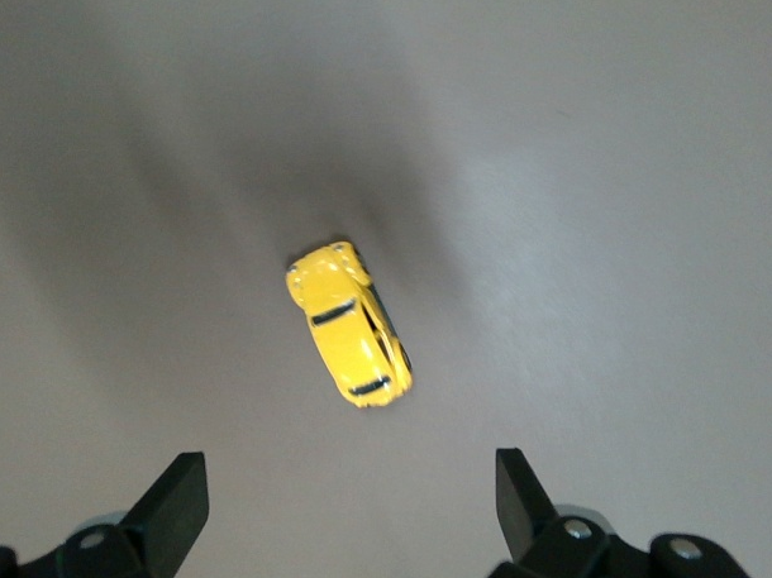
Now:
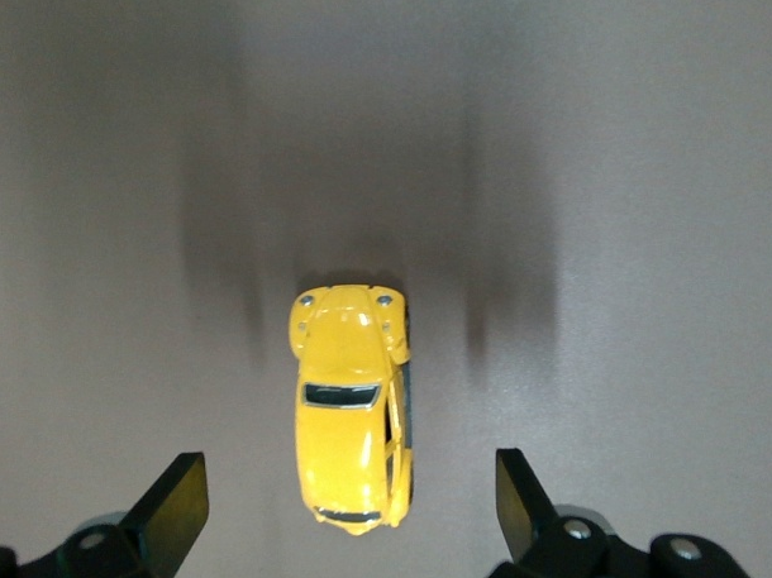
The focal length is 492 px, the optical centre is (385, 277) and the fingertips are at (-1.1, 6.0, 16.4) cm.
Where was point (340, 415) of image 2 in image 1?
[338, 322]
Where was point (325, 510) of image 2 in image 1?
[357, 388]
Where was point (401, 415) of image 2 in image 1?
[380, 316]
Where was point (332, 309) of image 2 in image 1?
[310, 268]
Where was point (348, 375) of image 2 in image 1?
[334, 300]
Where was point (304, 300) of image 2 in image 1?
[291, 270]
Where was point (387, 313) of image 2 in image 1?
[343, 254]
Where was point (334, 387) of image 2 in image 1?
[328, 311]
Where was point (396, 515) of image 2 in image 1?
[403, 378]
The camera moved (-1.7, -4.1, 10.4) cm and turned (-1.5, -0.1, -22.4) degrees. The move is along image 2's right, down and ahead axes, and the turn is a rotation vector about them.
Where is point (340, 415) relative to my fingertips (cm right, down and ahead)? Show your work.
Match in image 1: (338, 322)
Lens distortion: small
With the camera's turn undone = (338, 322) rotated by (1.5, 0.1, 22.4) degrees = (328, 288)
Shift in y = 288 − 415 = -127 px
Pixels from centre = 288 − 277 = 11 px
Depth = (focal length × move down − pixels from centre × move ahead) ÷ shift = (492 × (-4.1) − 11 × 10.4) ÷ (-127) = (-2017.2 − 114.4) ÷ (-127) = -2131.6 ÷ (-127) = 16.8 cm
Right of the camera = (x − centre x) × depth ÷ focal length = (340 − 385) × 16.8 ÷ 492 = -1.5 cm
Down from the camera = (y − centre y) × depth ÷ focal length = (415 − 277) × 16.8 ÷ 492 = 4.7 cm
Offset = (right, down, depth) − fingertips = (-1.5, 4.7, 16.8) − (-1.1, 6.0, 16.4) = (-0.4, -1.3, 0.4) cm
Between the fingers? maybe
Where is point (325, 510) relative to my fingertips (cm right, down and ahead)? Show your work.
Match in image 1: (357, 388)
Lens distortion: small
With the camera's turn undone = (357, 388) rotated by (1.5, 0.1, 22.4) degrees = (320, 356)
Shift in y = 356 − 510 = -154 px
Pixels from centre = 356 − 277 = 79 px
Depth = (focal length × move down − pixels from centre × move ahead) ÷ shift = (492 × (-4.1) − 79 × 10.4) ÷ (-154) = (-2017.2 − 821.6) ÷ (-154) = -2838.8 ÷ (-154) = 18.4 cm
Right of the camera = (x − centre x) × depth ÷ focal length = (325 − 385) × 18.4 ÷ 492 = -2.2 cm
Down from the camera = (y − centre y) × depth ÷ focal length = (510 − 277) × 18.4 ÷ 492 = 8.7 cm
Offset = (right, down, depth) − fingertips = (-2.2, 8.7, 18.4) − (-1.1, 6.0, 16.4) = (-1.1, 2.7, 2.0) cm
Between the fingers? no
